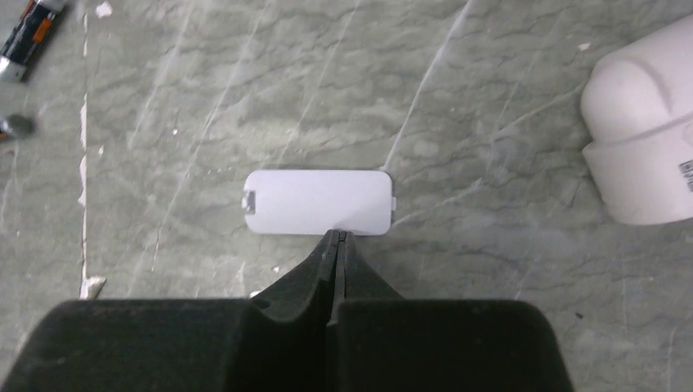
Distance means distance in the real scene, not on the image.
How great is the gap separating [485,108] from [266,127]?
0.092 m

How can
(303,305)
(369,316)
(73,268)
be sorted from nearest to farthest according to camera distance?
(369,316)
(303,305)
(73,268)

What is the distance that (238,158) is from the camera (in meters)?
0.154

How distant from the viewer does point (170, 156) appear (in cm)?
15.7

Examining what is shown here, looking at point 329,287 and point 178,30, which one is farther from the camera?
point 178,30

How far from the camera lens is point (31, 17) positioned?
0.483ft

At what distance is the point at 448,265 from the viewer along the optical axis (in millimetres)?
151

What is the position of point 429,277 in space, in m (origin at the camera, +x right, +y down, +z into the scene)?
(0.033, 0.036, 0.153)

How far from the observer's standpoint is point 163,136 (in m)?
0.156

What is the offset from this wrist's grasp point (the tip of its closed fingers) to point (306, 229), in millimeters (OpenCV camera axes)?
(-15, -4, 5)

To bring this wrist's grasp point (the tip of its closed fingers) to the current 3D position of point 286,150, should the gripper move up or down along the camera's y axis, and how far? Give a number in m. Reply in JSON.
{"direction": "up", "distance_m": 0.037}

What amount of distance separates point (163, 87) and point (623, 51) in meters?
0.179

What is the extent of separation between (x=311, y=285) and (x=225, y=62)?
4.37 inches

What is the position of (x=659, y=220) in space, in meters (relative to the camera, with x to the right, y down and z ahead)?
(0.100, 0.009, 0.114)

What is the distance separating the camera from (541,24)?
5.52 inches

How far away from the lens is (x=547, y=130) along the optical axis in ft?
0.471

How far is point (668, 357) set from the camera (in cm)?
14.8

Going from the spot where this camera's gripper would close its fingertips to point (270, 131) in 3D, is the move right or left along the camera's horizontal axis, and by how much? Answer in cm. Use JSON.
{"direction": "left", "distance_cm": 3.0}

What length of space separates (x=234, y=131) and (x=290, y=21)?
0.052 metres

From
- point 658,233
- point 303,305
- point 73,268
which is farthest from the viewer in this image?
point 73,268

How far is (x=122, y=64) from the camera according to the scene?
155 millimetres

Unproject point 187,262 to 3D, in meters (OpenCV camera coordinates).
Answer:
(-0.075, 0.031, 0.160)

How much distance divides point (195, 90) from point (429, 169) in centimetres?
10.6

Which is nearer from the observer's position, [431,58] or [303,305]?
[303,305]

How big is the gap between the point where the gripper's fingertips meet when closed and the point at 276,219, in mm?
29

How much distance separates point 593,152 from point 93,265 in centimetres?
21.9

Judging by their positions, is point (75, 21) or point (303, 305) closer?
point (303, 305)
